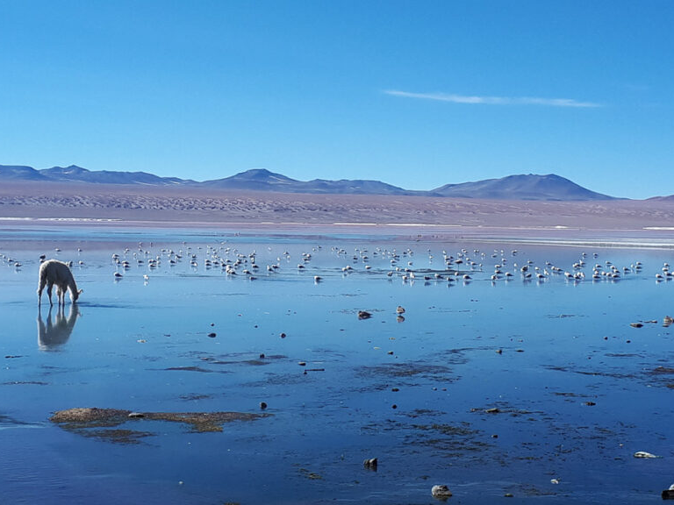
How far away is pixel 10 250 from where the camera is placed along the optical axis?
114ft

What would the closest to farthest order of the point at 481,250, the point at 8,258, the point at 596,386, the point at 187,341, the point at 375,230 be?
the point at 596,386 < the point at 187,341 < the point at 8,258 < the point at 481,250 < the point at 375,230

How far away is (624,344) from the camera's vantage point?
14.3 metres

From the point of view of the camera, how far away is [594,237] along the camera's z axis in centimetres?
5813

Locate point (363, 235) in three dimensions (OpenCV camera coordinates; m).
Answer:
(1.69, -1.08, 57.00)

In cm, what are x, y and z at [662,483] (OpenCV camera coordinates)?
(265, 189, 743)

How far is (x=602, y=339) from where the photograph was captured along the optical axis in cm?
1470

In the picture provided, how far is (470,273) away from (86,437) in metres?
19.8

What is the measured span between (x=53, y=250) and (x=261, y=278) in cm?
1416

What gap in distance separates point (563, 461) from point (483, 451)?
2.28ft

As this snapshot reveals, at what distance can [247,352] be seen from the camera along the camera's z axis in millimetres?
12915

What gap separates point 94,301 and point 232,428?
10862mm

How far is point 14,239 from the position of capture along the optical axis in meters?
43.0

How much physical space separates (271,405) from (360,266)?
2007cm

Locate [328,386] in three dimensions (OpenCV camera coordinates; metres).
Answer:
(-0.10, 1.60, 10.71)

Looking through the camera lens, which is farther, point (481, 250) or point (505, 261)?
point (481, 250)

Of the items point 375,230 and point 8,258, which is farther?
point 375,230

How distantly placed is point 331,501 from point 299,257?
88.2 ft

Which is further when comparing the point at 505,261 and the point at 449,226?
the point at 449,226

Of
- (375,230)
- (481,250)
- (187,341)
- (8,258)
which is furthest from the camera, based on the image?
(375,230)

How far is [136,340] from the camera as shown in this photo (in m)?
13.6

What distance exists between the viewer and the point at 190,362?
12.0 m

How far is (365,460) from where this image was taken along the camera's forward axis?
7772mm
